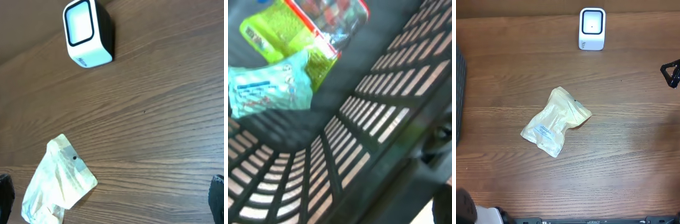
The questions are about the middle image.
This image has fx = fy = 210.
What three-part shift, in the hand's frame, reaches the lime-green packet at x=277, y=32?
Left by 0.057 m; up by 0.049 m; forward by 0.268 m
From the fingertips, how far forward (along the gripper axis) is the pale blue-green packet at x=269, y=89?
0.226 m
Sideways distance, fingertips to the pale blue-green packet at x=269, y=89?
Left by 0.067 m
